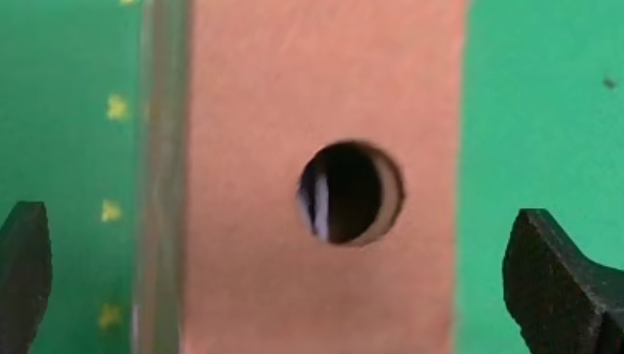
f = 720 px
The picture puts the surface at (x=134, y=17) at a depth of 371 mm.
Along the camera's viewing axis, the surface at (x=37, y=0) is 362 mm out.
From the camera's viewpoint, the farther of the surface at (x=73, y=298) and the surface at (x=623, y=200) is the surface at (x=623, y=200).
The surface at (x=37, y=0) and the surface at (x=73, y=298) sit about 156 mm from each other.
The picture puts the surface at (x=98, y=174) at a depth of 366 mm.
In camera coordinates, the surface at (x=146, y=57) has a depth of 372 mm.
